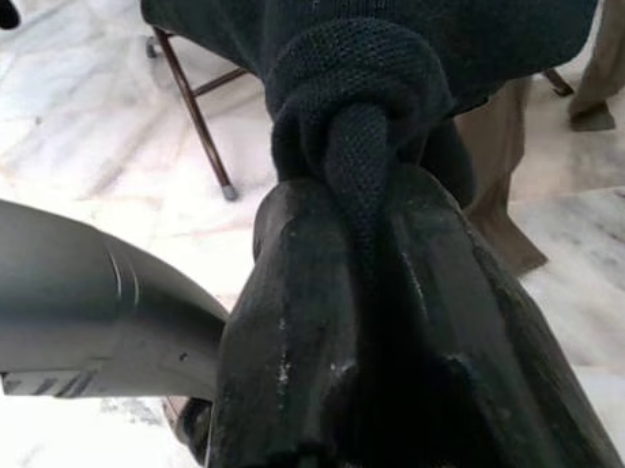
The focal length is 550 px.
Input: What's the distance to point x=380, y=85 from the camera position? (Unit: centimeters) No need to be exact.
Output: 8 cm
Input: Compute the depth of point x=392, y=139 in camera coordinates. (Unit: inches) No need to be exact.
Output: 3 in
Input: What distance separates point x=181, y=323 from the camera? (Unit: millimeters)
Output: 343 mm
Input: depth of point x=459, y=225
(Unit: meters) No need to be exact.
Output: 0.07 m
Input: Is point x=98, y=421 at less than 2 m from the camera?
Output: Yes
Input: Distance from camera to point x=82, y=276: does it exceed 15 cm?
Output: Yes
